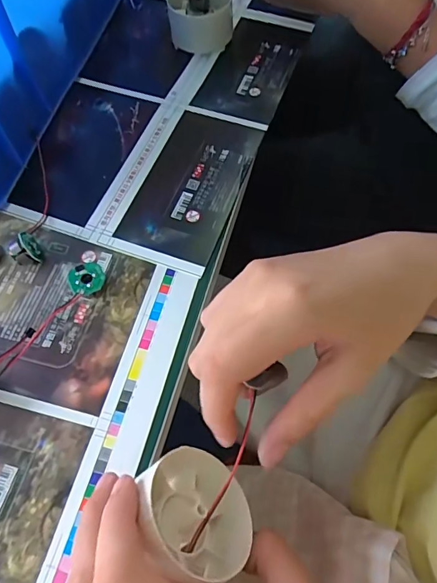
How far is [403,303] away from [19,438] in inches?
7.99

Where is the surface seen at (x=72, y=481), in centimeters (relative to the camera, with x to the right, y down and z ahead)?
(-7.2, 9.4, 22.5)

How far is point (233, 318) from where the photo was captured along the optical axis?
0.618 feet

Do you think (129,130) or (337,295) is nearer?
(337,295)

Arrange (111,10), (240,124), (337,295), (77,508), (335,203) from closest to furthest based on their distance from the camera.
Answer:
(337,295) < (77,508) < (240,124) < (111,10) < (335,203)

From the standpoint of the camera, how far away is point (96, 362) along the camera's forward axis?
0.822 feet

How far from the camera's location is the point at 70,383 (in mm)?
246

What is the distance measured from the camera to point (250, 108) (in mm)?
331

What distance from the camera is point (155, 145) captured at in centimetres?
31.9

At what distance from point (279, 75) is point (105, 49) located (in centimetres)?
15.4

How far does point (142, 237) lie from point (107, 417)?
0.11m

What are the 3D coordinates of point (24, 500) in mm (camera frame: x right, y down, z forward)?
(-94, 101, 222)

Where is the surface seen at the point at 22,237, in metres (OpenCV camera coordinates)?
(-0.119, -0.033, 0.271)

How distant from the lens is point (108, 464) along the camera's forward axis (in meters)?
0.23

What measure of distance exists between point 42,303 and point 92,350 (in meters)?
0.04

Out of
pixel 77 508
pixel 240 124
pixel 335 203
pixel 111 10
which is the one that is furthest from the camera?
pixel 335 203

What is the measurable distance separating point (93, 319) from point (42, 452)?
0.245 feet

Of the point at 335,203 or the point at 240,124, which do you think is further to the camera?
the point at 335,203

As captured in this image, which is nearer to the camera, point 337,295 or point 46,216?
point 337,295

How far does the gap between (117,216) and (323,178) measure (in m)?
0.32

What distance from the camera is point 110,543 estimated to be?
0.15 m

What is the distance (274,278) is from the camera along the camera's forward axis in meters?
0.19

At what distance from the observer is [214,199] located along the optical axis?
11.66 inches
